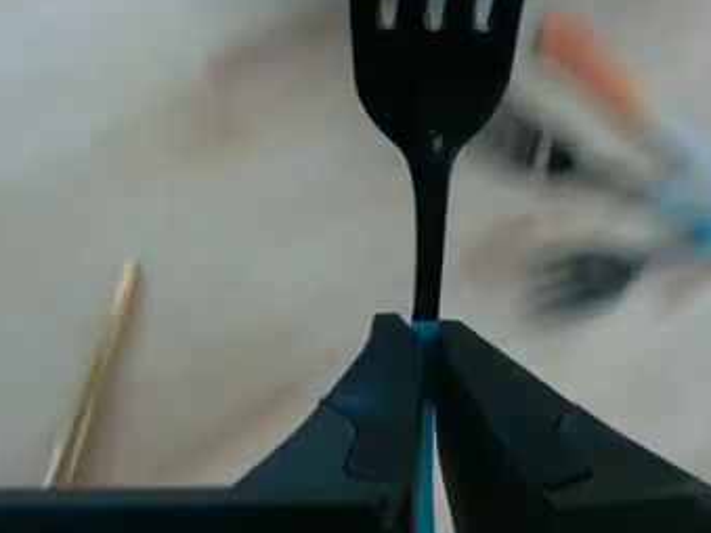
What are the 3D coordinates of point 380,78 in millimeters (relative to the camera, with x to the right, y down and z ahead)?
(4, -30, 107)

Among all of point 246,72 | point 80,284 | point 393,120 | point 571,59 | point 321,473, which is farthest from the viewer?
point 571,59

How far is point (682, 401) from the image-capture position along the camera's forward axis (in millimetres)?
269

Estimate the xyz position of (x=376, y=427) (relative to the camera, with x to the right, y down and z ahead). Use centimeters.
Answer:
(0.2, 1.6, 7.0)

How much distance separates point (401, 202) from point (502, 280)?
4.9 cm

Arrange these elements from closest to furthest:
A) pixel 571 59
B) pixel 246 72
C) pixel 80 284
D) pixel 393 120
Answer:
pixel 393 120 → pixel 80 284 → pixel 246 72 → pixel 571 59

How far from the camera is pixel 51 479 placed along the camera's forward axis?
0.711 ft

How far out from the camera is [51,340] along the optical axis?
0.731 feet

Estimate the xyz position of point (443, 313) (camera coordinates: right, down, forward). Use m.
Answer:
(0.033, 0.017, 0.253)

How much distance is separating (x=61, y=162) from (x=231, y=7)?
0.08m

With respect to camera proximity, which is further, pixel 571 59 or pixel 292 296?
pixel 571 59

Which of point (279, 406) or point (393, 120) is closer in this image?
point (393, 120)

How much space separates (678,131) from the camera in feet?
0.94

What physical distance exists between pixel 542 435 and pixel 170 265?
0.609 feet

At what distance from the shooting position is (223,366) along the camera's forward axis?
0.23 meters

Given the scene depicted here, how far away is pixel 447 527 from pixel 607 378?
83mm

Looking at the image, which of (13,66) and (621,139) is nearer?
(13,66)

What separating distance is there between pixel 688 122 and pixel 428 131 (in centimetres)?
22.6

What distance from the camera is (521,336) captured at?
0.846 feet

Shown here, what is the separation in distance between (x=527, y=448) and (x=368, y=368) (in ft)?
0.08

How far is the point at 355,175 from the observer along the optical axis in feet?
0.83

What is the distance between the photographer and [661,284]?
27.4 centimetres

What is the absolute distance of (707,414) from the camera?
0.887 ft
